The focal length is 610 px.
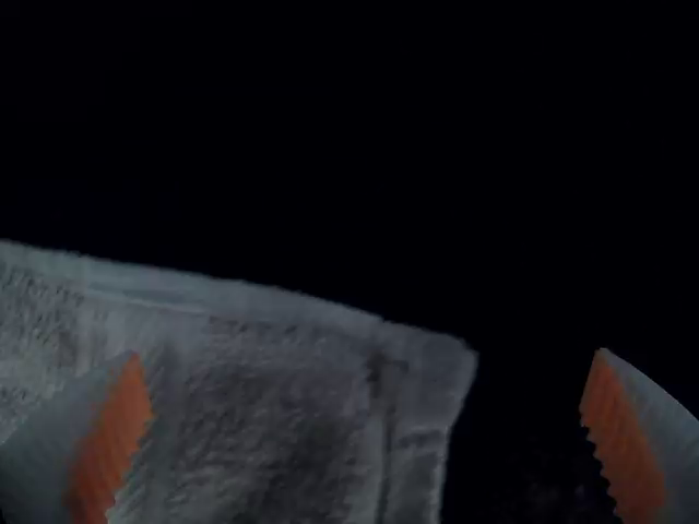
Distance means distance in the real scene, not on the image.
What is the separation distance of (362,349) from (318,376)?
11 millimetres

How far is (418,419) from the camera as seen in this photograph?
129 millimetres

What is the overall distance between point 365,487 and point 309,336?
0.035 metres

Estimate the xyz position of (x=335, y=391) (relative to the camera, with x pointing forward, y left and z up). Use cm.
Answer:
(12.8, 0.5, -2.5)

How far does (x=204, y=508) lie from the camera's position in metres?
0.117

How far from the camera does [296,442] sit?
12.4cm

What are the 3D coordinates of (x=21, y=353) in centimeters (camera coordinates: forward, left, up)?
(11.7, 7.7, -1.8)

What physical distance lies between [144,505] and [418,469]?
62 mm

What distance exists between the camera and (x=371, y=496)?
0.124m

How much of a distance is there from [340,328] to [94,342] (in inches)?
2.18

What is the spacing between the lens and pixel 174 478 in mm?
119

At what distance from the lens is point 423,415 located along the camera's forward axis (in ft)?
0.423

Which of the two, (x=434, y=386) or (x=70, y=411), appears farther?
(x=434, y=386)

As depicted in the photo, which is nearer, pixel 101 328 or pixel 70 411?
pixel 70 411

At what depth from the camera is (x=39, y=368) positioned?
0.386ft

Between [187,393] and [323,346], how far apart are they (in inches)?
1.25

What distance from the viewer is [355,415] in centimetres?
12.7

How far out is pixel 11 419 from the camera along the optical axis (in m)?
0.114

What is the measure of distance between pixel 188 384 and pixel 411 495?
2.13 inches

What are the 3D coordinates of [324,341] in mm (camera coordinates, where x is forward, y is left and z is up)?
(130, 7, -15)

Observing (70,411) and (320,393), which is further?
(320,393)
